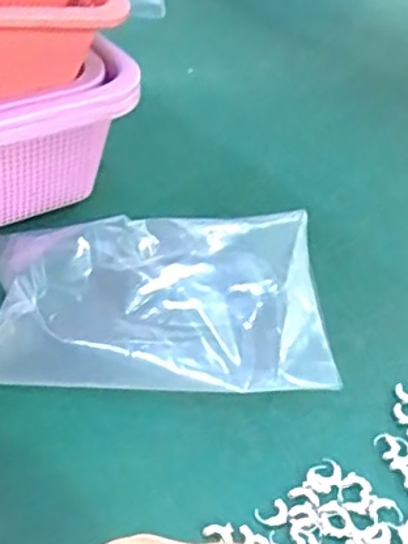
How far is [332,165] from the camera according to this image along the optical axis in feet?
1.838

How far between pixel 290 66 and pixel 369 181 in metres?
0.197

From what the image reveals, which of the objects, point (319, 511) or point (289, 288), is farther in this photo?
point (289, 288)

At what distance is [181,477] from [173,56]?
474 millimetres

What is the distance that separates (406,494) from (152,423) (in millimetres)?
125

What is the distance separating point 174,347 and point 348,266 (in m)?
0.153

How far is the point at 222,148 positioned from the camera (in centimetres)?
57.4

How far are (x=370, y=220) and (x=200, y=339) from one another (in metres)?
0.194

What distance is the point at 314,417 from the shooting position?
0.368 metres

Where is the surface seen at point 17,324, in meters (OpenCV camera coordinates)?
(-0.103, 0.029, 0.397)

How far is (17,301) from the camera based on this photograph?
388 millimetres

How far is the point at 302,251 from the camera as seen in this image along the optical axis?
42.8 cm

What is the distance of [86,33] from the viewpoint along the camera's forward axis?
0.411m

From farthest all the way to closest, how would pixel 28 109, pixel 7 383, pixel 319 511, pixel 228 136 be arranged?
pixel 228 136, pixel 28 109, pixel 7 383, pixel 319 511

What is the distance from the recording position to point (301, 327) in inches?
14.77

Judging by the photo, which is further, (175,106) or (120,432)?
(175,106)

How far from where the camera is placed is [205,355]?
373 millimetres

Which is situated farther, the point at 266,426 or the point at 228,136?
the point at 228,136

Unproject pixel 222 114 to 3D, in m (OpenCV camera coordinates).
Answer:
(0.015, -0.129, 0.620)

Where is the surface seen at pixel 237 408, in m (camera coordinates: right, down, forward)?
(0.017, 0.070, 0.367)

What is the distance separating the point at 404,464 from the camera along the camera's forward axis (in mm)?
346

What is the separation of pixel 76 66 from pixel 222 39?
346mm

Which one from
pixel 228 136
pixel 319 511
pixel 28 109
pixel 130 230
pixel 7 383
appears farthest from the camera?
pixel 228 136
